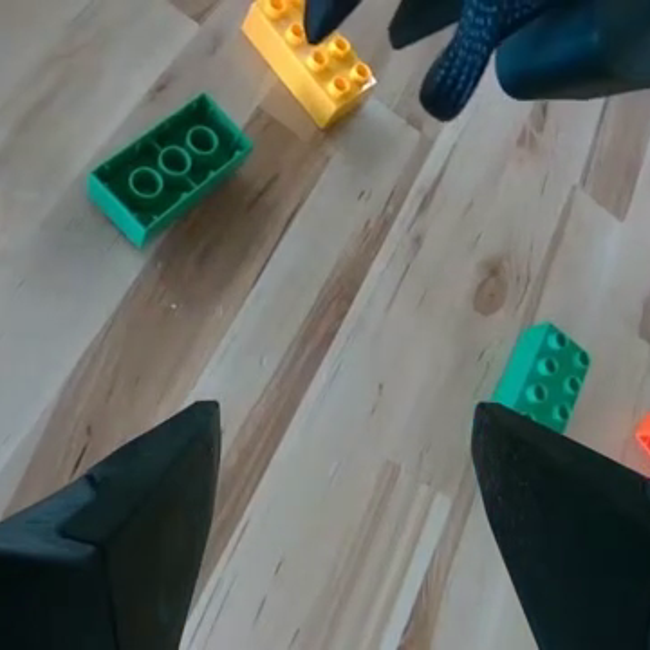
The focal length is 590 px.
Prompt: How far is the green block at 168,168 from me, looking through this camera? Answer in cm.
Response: about 24.6 cm

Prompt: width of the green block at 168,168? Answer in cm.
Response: about 3.5 cm

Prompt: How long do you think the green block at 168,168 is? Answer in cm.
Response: about 6.7 cm

